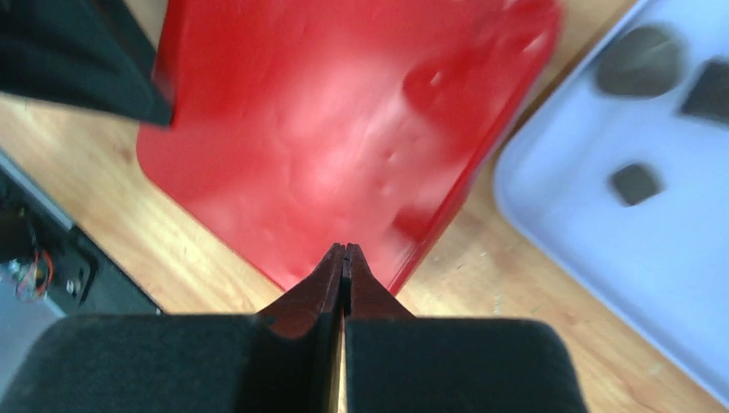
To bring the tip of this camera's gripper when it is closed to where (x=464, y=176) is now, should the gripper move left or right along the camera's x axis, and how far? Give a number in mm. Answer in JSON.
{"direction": "right", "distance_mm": 51}

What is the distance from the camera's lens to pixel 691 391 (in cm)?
20.8

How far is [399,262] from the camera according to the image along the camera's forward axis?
179 millimetres

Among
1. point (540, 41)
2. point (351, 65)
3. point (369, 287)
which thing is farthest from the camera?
point (351, 65)

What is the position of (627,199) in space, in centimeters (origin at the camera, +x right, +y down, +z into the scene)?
(13.7, -0.3, 18.8)

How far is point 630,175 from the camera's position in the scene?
0.611ft

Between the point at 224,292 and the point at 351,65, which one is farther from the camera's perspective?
the point at 224,292

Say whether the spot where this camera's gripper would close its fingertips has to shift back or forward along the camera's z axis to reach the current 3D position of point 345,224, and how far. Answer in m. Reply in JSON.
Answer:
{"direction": "forward", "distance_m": 0.036}

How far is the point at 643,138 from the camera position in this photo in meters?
0.18

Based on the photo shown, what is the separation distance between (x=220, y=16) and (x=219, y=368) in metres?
0.20

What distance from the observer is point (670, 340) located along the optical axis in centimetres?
20.2

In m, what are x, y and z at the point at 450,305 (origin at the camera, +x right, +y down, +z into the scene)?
(0.060, 0.069, 0.250)

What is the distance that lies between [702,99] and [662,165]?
35mm

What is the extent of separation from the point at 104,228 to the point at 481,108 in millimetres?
381

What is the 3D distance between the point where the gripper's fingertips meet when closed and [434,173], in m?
0.05

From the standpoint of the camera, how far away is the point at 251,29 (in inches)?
7.27

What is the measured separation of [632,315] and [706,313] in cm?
3.3

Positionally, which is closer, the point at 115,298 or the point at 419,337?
the point at 419,337

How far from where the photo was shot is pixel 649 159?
186mm

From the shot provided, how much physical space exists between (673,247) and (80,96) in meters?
0.31

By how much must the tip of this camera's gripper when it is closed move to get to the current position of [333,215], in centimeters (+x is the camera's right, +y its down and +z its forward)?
(-0.8, -1.4, 3.7)

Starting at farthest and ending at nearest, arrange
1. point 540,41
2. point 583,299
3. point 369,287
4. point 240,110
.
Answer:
1. point 583,299
2. point 240,110
3. point 540,41
4. point 369,287

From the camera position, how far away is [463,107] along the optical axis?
0.15 meters

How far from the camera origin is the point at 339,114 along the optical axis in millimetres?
175

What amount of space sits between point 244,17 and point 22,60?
3.99 inches

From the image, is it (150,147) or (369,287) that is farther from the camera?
(150,147)

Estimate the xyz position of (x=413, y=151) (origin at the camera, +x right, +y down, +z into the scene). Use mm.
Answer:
(24, -24, 166)
